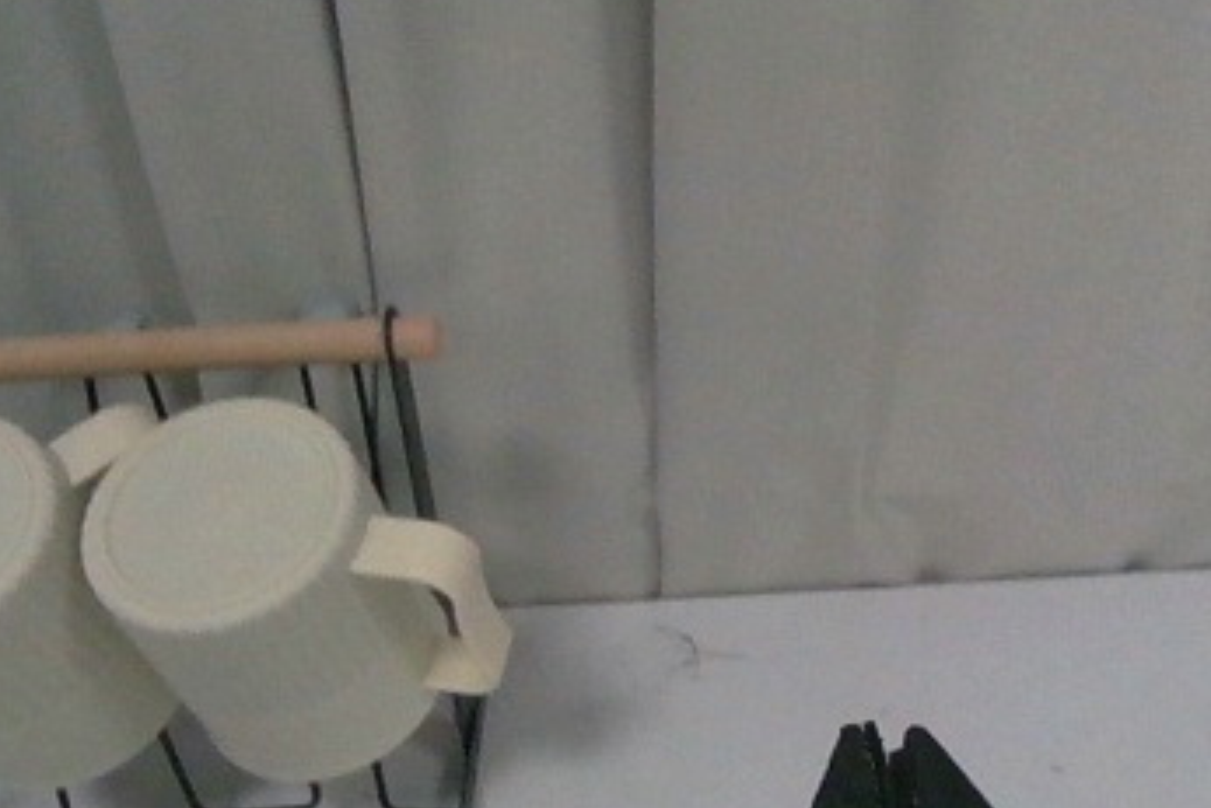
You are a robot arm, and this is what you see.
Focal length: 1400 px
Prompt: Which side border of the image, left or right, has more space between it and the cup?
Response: right

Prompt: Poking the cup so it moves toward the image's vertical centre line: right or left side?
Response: left

